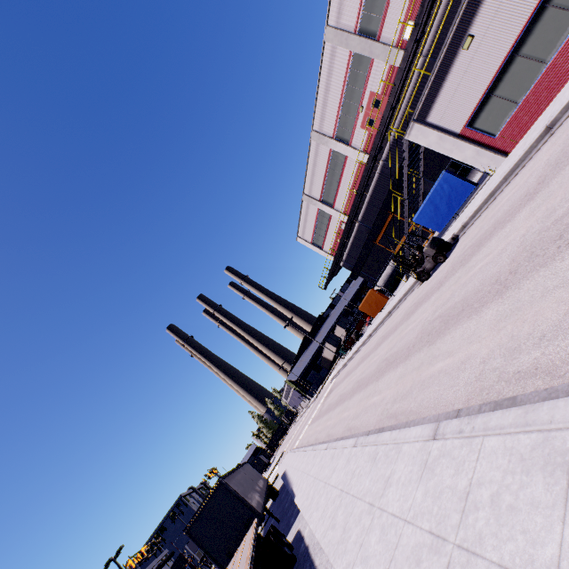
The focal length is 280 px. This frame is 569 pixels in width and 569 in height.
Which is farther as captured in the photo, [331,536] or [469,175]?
[469,175]

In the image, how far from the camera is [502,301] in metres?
5.95

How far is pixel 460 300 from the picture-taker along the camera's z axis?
856 cm

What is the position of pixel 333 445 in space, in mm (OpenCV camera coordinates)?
(2081, 6806, 12000)

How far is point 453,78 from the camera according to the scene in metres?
13.1

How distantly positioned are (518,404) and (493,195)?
39.2 ft

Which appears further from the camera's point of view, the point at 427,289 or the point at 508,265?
the point at 427,289

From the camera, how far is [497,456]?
3213mm

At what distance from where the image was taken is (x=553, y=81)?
11398 millimetres

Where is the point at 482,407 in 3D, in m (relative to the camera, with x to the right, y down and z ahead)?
(3.03, 1.89, 4.36)

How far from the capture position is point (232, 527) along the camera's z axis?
13.8m

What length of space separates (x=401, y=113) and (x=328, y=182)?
10469mm

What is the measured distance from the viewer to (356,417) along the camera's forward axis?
1254cm

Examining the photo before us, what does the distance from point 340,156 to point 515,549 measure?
3056cm

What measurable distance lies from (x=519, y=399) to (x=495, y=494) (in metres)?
1.36

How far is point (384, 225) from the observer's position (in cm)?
2897

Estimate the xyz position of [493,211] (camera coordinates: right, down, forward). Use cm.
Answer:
(818, -287, 1112)

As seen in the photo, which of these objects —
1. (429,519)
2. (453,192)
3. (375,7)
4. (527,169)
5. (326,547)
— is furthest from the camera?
(375,7)

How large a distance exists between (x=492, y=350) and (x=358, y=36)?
24622mm

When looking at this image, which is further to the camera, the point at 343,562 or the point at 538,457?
the point at 343,562

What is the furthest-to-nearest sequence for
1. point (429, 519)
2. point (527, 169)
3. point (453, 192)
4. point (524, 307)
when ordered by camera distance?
point (453, 192) → point (527, 169) → point (524, 307) → point (429, 519)

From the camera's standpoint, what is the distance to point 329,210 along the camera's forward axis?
34.3 metres

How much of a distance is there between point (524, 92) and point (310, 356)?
63.8 m
